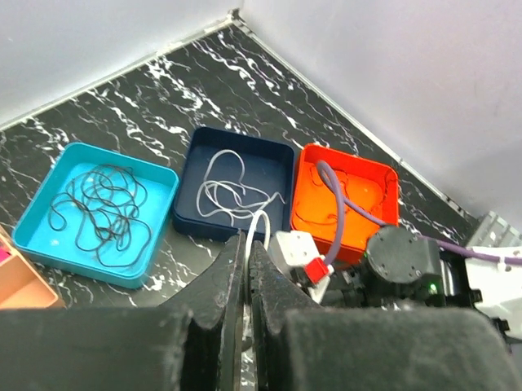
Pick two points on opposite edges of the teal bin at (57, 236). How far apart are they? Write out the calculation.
Real span ≈ 19.6 cm
Edge pixels: (76, 273), (112, 152)
Span in the image = √((112 − 76)² + (273 − 152)²) = 126 px
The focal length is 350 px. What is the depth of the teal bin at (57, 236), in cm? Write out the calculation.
Depth = focal length × real span ÷ span in the image = 350 × 19.6 ÷ 126 = 54.4 cm
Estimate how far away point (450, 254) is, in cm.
38.1
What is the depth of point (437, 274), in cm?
32.9
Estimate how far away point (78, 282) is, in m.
0.510
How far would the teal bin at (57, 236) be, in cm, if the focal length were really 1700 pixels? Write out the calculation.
Depth = focal length × real span ÷ span in the image = 1700 × 19.6 ÷ 126 = 264.4 cm
